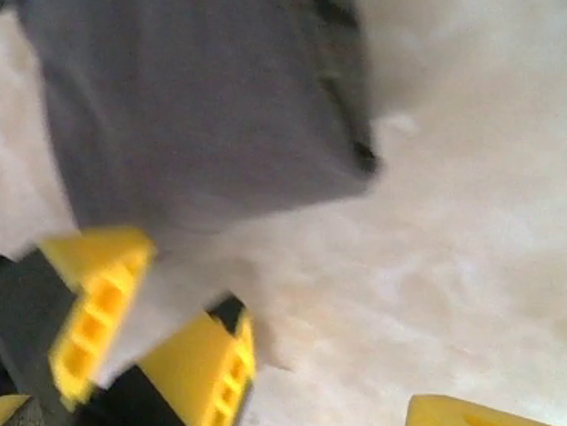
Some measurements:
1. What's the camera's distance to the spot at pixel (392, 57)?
approx. 21.1 centimeters
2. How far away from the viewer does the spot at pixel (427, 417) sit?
approx. 8.6 centimeters
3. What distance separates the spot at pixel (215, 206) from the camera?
approx. 25.2 centimeters
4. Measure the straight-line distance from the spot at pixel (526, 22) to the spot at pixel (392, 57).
approx. 4.5 centimeters
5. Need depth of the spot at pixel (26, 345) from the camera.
approx. 19.1 centimeters
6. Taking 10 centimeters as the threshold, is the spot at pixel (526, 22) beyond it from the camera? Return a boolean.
true
